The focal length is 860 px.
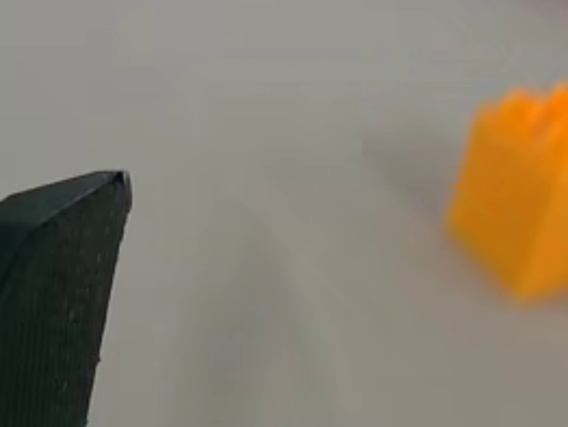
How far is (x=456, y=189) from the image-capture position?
0.232 m

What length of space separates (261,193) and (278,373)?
0.064 metres

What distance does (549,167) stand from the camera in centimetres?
20.2

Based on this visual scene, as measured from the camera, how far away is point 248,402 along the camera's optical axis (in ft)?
0.580

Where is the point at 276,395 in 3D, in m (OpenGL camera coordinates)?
(-0.001, -0.037, -0.179)

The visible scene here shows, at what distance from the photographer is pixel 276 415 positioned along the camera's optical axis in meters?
0.175

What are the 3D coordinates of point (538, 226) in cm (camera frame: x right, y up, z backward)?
(6.2, -0.3, -20.3)

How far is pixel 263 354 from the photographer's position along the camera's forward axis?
188 mm

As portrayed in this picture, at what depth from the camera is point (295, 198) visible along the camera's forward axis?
0.767 feet

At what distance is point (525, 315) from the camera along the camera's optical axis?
20.3 cm

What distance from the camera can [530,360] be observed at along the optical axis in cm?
19.2

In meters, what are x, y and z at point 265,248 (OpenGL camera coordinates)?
(-0.004, -0.008, -0.216)

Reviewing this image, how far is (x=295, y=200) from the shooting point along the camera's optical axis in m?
0.233
